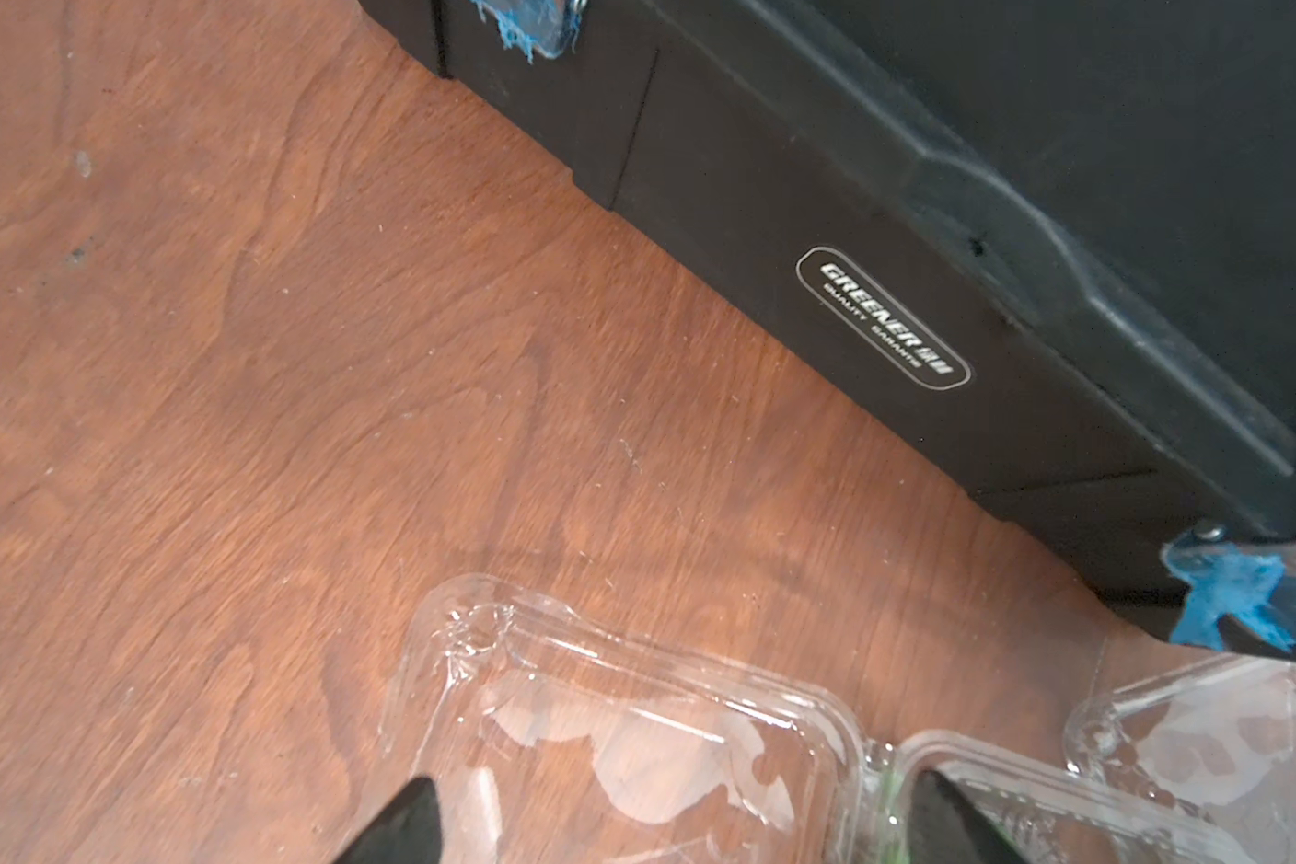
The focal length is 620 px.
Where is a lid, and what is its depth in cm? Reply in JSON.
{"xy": [648, 780], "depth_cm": 19.3}
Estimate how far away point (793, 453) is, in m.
0.226
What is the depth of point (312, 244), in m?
0.196
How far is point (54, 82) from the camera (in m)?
0.186
